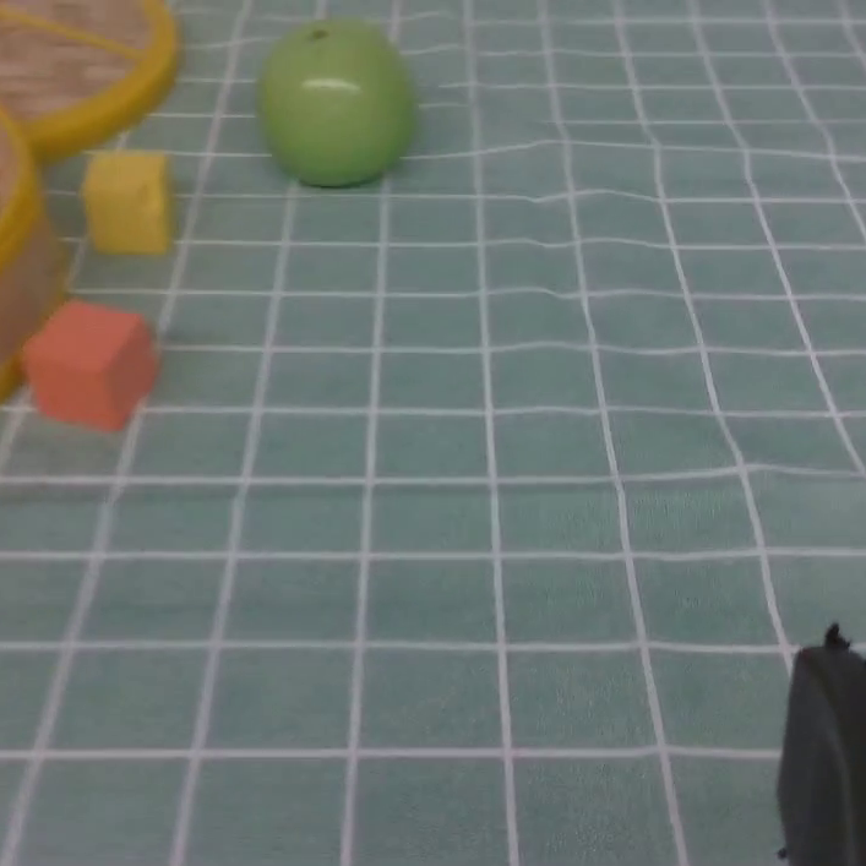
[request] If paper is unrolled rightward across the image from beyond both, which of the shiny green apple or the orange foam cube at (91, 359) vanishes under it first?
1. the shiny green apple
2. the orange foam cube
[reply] 2
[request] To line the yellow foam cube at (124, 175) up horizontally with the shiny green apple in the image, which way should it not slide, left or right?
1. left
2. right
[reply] 1
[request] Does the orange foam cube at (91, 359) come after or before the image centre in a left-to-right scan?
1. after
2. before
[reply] 2
